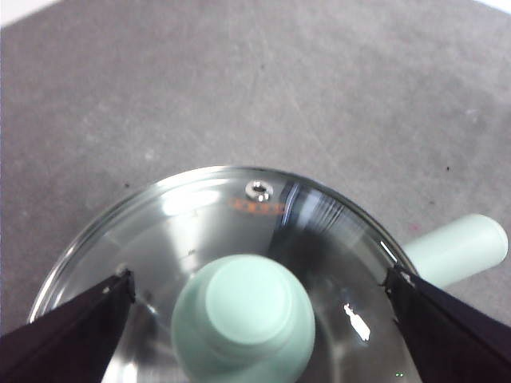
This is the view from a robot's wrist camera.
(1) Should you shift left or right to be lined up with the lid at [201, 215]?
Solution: Left
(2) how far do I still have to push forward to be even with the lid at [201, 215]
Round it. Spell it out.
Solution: Five centimetres
